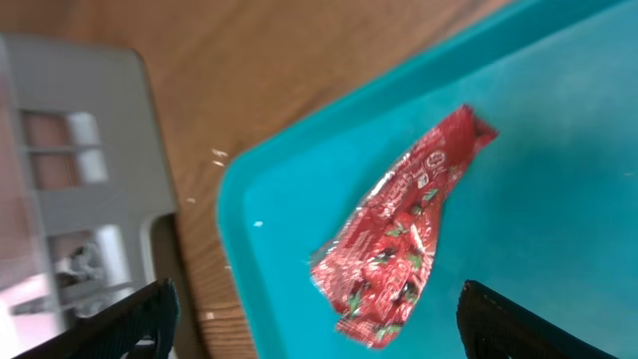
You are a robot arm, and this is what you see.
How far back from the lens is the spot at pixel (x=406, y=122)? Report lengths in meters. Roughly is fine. Roughly 0.18 m
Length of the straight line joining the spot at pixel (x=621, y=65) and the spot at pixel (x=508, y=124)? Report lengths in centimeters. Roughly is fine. Roughly 4 cm
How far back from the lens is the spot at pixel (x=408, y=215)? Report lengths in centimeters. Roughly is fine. Roughly 16 cm
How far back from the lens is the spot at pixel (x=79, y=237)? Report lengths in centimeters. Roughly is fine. Roughly 24 cm
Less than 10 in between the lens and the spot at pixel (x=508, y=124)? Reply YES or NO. YES
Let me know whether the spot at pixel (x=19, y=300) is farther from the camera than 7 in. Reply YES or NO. YES
